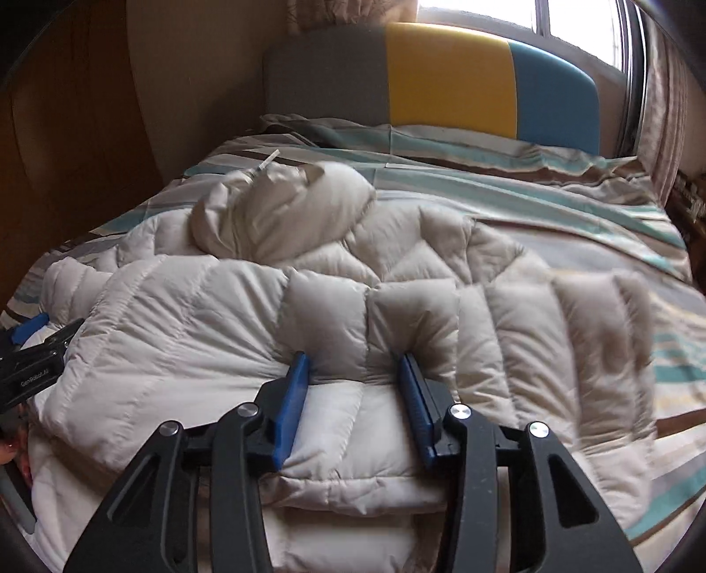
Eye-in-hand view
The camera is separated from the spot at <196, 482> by 5.3 cm.
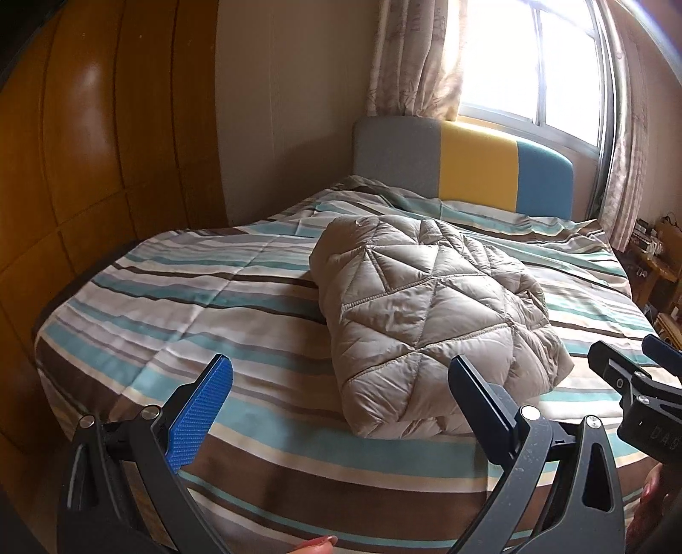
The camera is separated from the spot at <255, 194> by 153.7 cm.
